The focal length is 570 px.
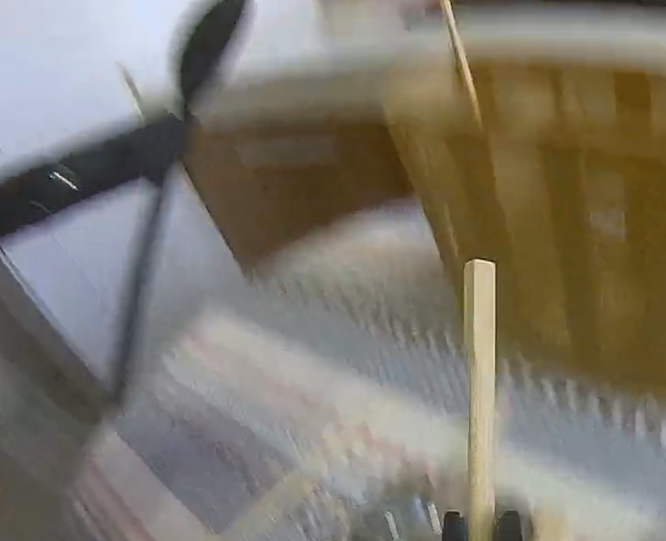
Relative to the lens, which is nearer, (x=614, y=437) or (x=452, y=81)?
(x=614, y=437)

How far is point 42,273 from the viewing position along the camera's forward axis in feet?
2.017

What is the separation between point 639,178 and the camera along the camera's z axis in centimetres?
16.7

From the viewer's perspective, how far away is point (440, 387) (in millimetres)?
295

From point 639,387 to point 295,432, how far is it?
0.628 ft

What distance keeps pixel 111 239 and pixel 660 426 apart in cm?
64.5

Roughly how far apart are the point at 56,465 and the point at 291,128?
2.623 feet

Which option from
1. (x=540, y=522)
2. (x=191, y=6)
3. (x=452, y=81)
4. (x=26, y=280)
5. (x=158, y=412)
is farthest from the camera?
(x=191, y=6)

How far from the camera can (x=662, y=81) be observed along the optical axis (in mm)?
205

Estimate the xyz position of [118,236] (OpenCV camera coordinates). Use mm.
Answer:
(-276, -54, 690)

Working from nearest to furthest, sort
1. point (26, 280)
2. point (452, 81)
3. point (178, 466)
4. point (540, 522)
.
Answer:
point (540, 522) < point (452, 81) < point (178, 466) < point (26, 280)

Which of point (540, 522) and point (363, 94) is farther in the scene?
point (363, 94)

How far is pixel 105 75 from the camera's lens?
2.085 feet

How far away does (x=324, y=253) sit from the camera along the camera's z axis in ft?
1.443

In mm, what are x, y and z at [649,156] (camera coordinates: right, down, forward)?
(96, -41, 157)

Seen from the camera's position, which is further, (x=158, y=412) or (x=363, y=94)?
(x=363, y=94)

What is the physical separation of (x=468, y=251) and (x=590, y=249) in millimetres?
74

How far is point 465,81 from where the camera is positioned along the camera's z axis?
0.272 metres

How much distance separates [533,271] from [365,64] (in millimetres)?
262

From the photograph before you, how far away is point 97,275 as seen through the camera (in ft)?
2.209

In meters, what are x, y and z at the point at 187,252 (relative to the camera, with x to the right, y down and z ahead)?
(-0.204, -0.032, 0.771)

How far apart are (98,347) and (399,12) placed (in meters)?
0.520

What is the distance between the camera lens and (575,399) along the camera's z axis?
253 mm
